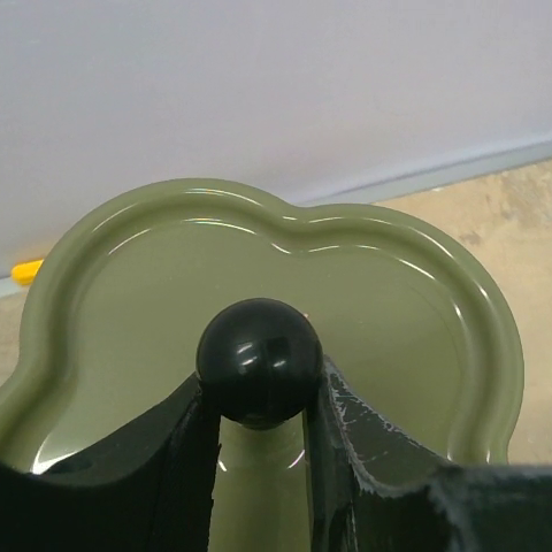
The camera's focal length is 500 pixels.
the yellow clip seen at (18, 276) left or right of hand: left
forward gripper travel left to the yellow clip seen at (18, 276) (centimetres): 22.3
